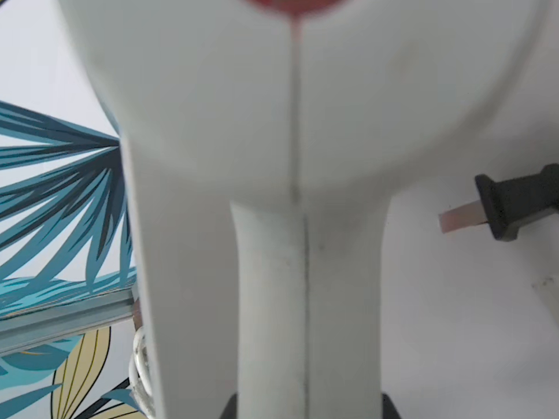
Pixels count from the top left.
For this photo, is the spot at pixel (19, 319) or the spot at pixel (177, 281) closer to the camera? The spot at pixel (177, 281).
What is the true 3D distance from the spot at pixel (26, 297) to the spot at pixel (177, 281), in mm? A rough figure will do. 374 millimetres.
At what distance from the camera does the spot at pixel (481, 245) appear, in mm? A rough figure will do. 135 millimetres.
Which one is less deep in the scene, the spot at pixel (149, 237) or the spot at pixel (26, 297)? The spot at pixel (149, 237).
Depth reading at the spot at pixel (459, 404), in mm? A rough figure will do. 150 millimetres.
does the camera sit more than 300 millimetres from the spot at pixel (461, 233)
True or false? False.
